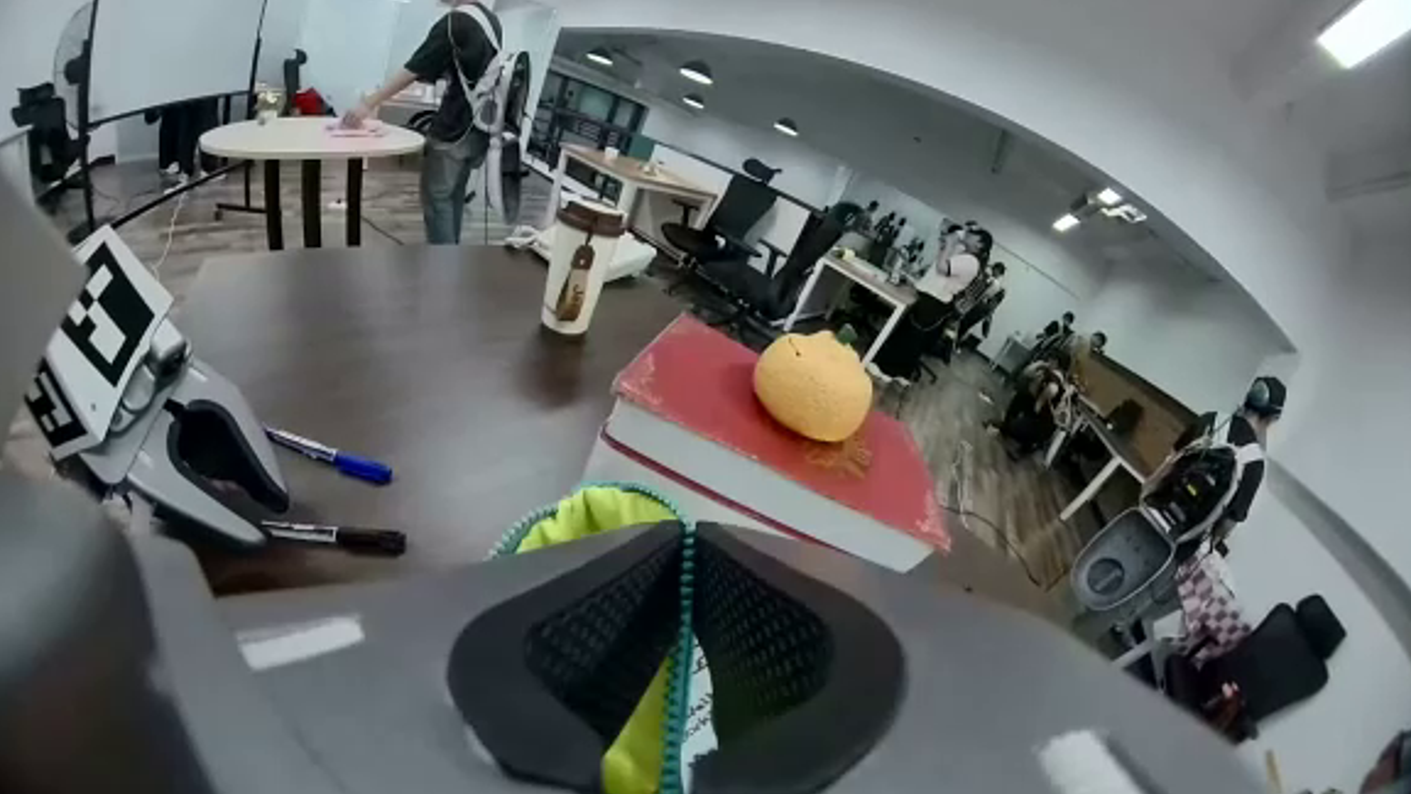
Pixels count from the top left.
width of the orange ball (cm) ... 9.7
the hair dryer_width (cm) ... Not in the image.
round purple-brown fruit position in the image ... No round purple-brown fruit in view.
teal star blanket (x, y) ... Not visible.
